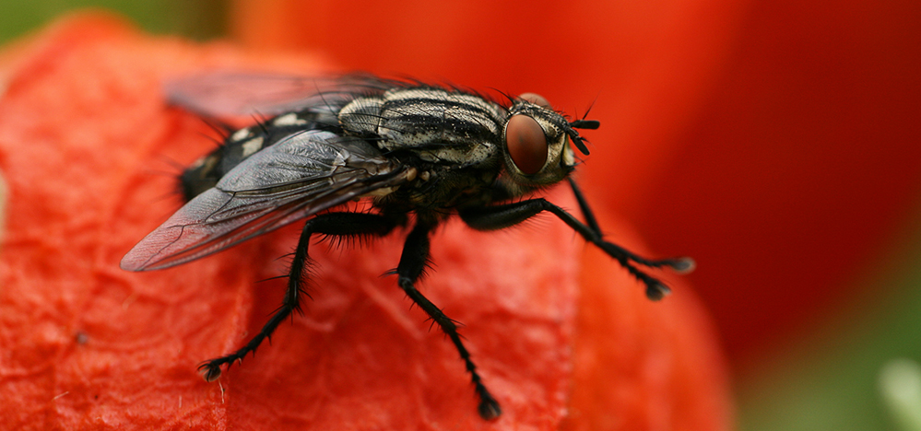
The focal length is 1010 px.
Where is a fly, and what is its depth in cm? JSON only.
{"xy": [374, 166], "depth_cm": 2.7}
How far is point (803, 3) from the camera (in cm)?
3.5
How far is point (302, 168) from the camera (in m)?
0.026
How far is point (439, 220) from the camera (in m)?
0.028
